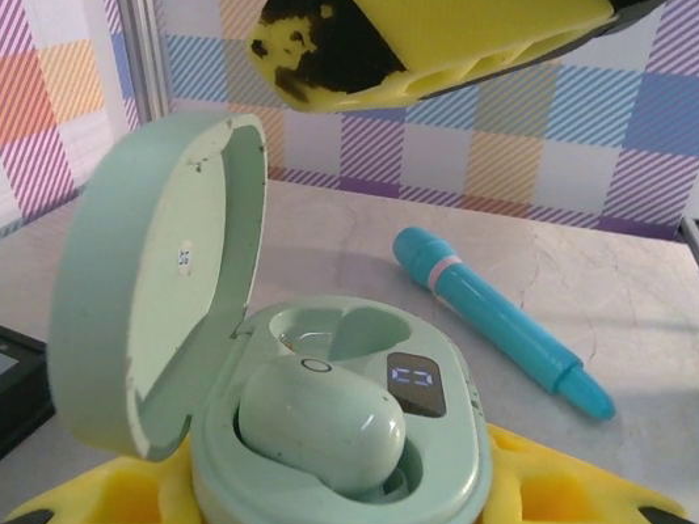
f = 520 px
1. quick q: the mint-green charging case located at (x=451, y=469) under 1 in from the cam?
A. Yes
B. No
B.
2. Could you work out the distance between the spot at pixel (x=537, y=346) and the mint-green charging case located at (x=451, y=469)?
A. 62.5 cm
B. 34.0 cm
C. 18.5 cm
B.
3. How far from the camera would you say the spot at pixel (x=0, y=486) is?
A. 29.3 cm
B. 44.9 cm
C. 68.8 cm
A.
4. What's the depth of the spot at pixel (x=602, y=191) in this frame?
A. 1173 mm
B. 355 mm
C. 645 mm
C.
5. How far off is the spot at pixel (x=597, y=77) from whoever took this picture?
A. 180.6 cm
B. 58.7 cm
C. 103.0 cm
B.
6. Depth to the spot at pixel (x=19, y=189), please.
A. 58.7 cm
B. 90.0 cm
A.
